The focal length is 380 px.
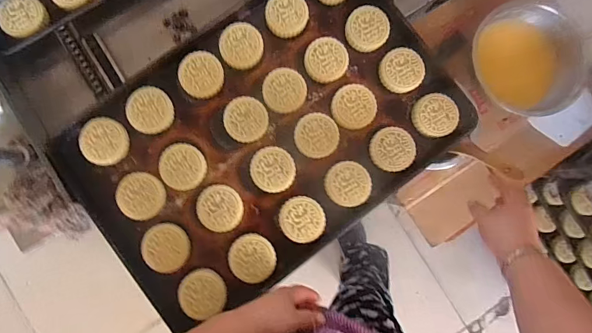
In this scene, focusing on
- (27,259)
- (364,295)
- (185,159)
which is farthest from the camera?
(27,259)

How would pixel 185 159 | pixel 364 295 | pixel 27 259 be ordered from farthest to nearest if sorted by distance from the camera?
pixel 27 259, pixel 364 295, pixel 185 159

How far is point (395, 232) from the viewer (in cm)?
138.0

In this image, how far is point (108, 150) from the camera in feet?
1.908

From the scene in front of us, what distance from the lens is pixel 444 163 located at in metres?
0.790

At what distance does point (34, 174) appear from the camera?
1.942 feet

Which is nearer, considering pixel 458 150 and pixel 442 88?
pixel 442 88

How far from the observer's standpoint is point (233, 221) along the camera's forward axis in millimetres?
607

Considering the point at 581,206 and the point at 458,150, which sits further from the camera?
the point at 581,206

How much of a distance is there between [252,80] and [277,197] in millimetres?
202

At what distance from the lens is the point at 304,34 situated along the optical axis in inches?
25.28

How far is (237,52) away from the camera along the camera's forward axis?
2.002ft

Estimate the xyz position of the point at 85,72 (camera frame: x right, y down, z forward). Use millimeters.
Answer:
(-350, -157, 604)

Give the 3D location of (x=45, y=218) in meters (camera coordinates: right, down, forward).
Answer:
(-0.393, 0.082, 0.583)

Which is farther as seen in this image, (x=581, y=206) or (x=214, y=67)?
(x=581, y=206)

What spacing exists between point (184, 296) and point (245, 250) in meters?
0.113

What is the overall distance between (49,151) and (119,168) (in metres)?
0.104

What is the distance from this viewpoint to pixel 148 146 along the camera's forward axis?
613 mm

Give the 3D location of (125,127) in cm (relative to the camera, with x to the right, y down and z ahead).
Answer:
(-27.7, -6.4, 60.0)

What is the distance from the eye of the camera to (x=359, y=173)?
2.035ft

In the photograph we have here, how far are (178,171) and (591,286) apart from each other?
1124 mm

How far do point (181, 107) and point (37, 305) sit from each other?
1.050 m

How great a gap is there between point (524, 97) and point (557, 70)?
0.081 m
